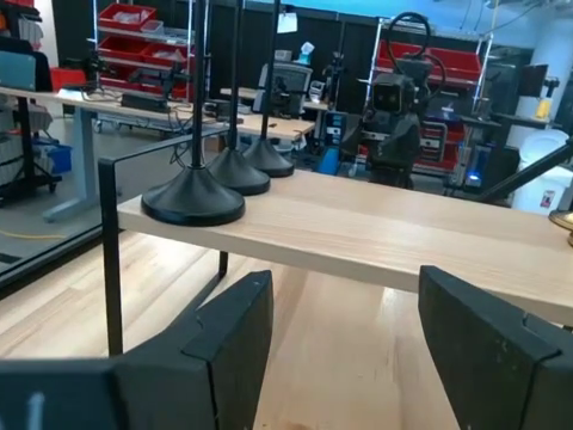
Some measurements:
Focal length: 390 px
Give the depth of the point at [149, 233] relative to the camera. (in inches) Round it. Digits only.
10
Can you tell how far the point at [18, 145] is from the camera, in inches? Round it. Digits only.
106
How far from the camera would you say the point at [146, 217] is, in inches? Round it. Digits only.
10
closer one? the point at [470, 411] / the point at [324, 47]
point at [470, 411]
